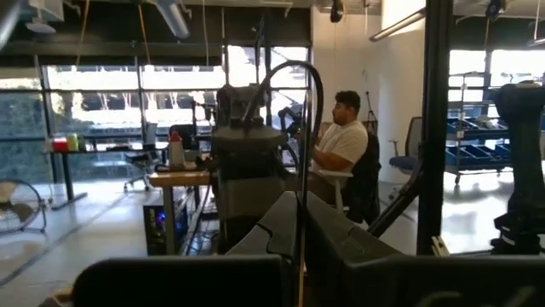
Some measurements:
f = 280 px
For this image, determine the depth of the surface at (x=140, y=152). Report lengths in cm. 383.0 cm, roughly.
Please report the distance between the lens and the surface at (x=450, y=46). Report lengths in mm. Looks like 493 mm.
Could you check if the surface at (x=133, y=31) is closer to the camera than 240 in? yes
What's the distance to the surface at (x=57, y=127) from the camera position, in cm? Close to 388.5 cm.
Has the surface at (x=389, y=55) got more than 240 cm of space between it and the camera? yes
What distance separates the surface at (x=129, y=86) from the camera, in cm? Somewhere near 399.0 cm.
